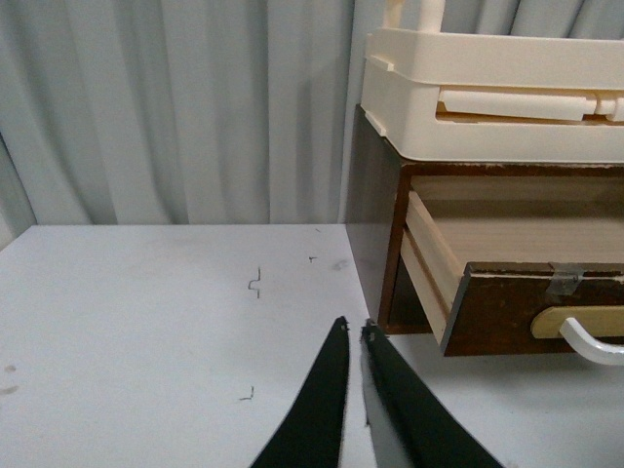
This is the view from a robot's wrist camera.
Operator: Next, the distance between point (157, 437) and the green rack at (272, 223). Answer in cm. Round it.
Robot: No green rack in view, so I can't say.
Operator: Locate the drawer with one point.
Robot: (497, 312)
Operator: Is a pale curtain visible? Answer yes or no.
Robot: Yes.
